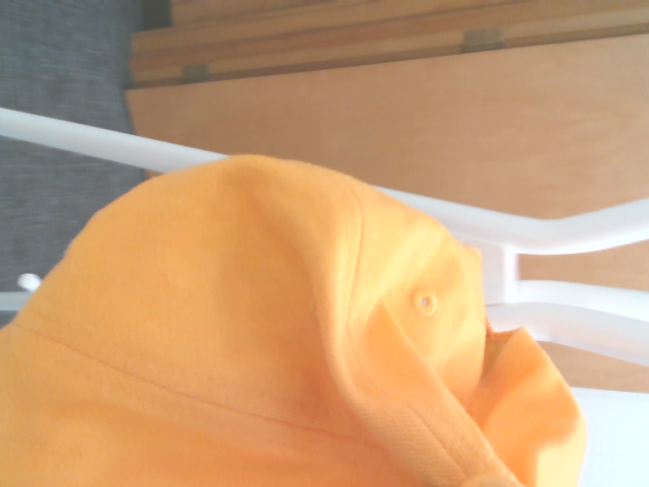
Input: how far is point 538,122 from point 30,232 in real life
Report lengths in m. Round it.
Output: approx. 1.2 metres
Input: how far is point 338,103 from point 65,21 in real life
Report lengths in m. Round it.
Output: approx. 0.7 metres
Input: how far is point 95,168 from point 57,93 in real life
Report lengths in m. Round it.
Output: approx. 0.2 metres
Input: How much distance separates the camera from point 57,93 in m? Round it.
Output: approx. 1.6 metres
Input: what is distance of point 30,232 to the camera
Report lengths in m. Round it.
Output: approx. 1.5 metres
